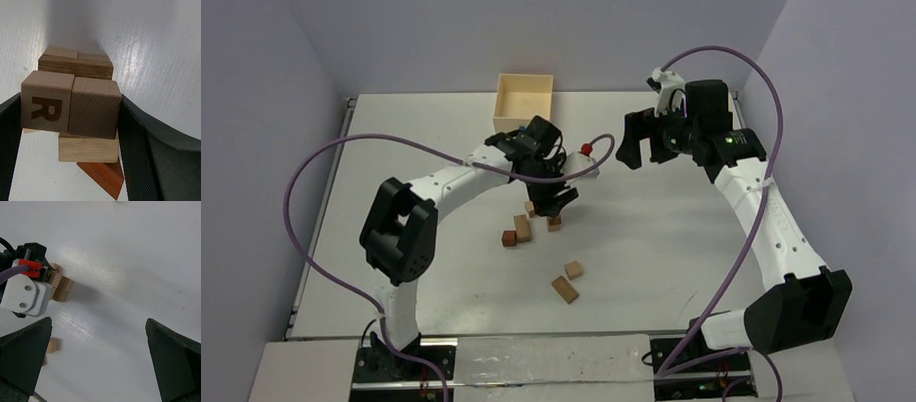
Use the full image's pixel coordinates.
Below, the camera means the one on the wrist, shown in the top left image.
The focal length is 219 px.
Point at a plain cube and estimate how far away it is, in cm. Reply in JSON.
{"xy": [94, 107], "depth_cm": 13.2}
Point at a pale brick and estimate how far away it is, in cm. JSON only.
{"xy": [88, 148], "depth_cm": 21.4}
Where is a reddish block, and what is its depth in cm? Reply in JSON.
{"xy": [103, 177], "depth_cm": 22.8}
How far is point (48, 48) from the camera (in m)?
0.20
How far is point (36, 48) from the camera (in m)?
0.21
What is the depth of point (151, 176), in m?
0.08
